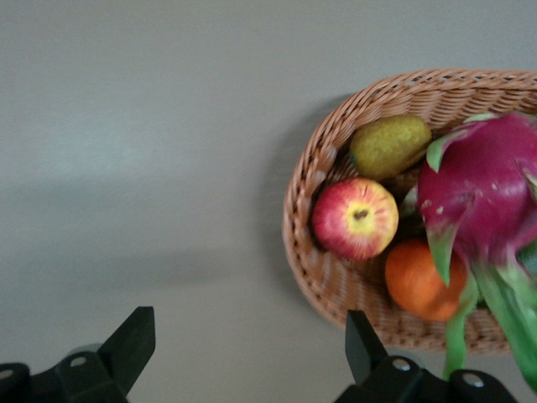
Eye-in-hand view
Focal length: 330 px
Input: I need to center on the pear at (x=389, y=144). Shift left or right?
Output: right
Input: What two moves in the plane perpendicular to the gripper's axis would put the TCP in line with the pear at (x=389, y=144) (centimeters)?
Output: right by 10.6, up by 10.2
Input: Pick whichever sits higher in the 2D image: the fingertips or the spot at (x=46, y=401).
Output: the fingertips
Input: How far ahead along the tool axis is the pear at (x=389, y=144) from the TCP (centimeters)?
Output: 10.8
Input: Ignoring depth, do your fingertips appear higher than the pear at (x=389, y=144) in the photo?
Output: no
